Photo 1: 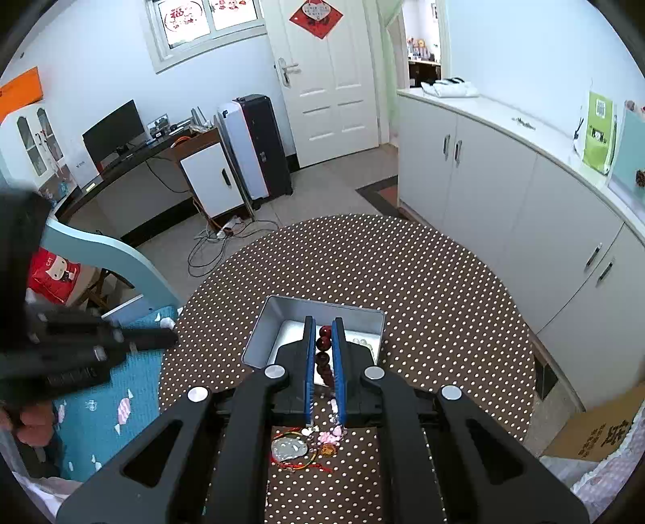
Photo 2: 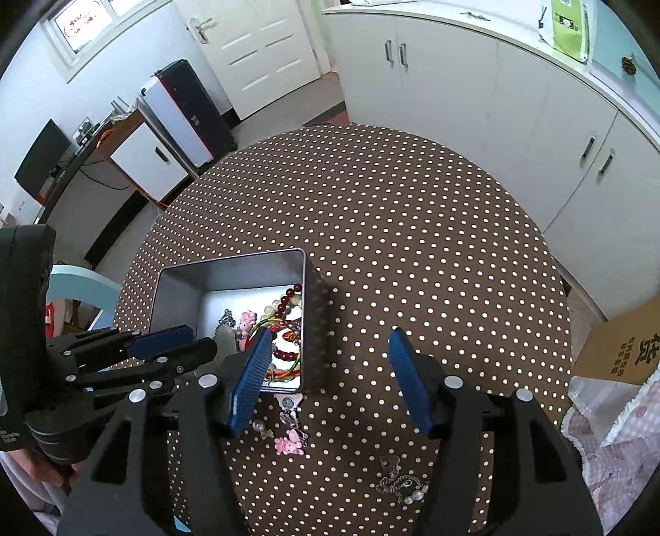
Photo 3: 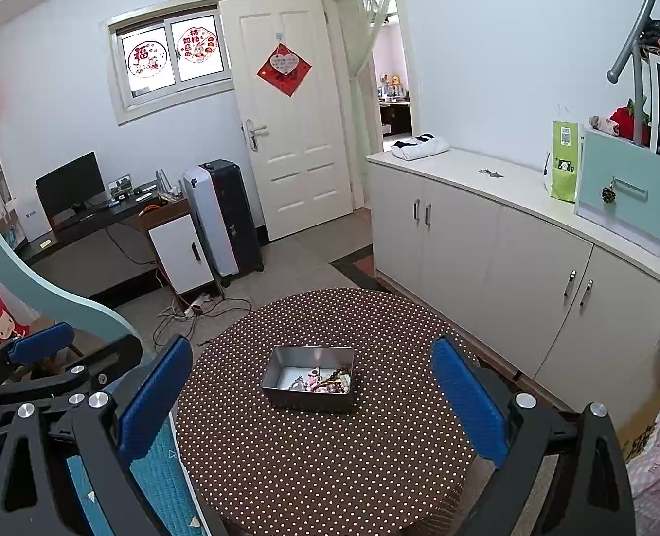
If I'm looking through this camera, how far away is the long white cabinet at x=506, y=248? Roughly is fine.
1.0 meters
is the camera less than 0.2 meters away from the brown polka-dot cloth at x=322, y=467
no
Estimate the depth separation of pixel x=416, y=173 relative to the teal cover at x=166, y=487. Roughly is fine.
0.7 meters
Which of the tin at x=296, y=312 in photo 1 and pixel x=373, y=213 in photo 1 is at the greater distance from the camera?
pixel x=373, y=213 in photo 1
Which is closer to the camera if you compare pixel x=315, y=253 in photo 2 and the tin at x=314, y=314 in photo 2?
the tin at x=314, y=314 in photo 2
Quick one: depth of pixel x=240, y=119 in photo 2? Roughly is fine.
1.7 meters
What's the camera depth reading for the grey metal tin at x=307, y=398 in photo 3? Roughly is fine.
0.4 meters
